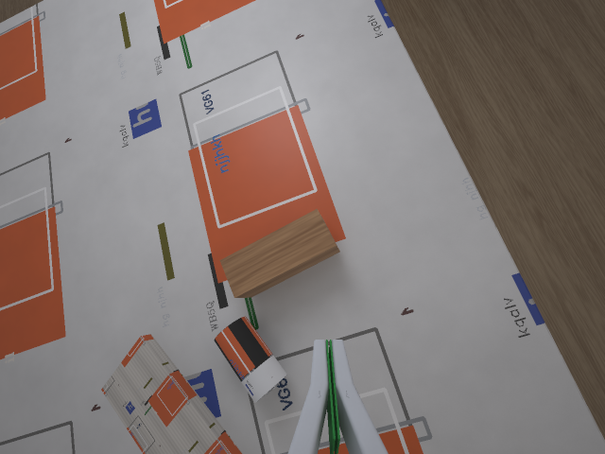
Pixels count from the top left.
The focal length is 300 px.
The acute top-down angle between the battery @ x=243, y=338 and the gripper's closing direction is 50 degrees.
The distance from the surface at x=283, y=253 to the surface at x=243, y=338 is 7.8 centimetres.
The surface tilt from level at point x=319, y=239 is 0 degrees.
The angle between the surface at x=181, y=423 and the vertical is 78 degrees.
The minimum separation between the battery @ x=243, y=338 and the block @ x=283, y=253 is 1.6 centimetres.
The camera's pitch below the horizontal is 73 degrees.
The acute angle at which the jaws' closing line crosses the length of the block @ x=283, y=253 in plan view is 25 degrees.
